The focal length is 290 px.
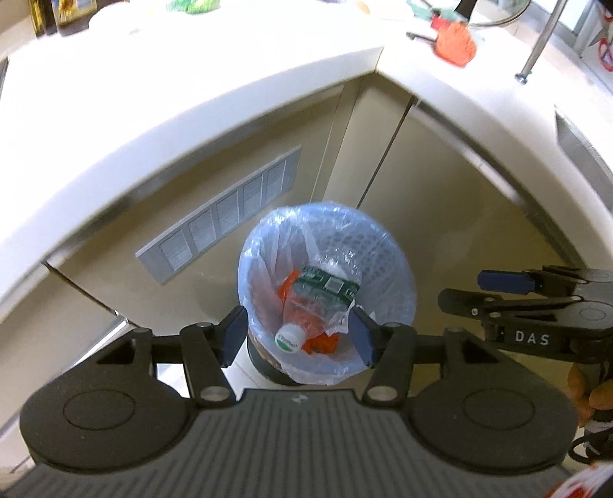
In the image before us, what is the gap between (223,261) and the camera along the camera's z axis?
405mm

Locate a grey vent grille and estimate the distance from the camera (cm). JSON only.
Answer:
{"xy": [226, 218], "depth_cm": 33.2}

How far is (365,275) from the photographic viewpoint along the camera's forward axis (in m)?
0.47

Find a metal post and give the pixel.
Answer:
(536, 50)

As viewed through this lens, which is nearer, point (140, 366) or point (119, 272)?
point (140, 366)

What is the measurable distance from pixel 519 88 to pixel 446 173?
246 mm

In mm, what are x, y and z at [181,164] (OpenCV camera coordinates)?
(-94, -63, 209)

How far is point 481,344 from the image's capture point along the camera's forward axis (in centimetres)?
7.6

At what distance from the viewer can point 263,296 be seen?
0.41 metres

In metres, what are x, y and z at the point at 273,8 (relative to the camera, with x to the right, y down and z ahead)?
(-0.033, -0.301, 0.273)

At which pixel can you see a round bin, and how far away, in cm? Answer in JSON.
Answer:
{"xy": [387, 244], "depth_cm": 42.2}

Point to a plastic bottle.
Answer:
[318, 294]

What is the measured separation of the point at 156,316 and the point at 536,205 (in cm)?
50.6

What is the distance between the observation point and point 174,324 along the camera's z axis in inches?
16.43

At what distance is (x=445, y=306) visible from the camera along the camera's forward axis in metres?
0.20

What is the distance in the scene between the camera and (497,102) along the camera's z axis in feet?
0.78

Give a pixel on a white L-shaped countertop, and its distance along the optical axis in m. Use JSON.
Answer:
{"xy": [230, 76], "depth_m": 0.174}

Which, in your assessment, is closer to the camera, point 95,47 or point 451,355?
point 451,355

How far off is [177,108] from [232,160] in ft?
0.37

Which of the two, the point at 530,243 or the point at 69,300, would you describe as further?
the point at 530,243

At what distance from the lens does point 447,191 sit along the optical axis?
33.8 centimetres

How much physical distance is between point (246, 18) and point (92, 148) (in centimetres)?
23.2
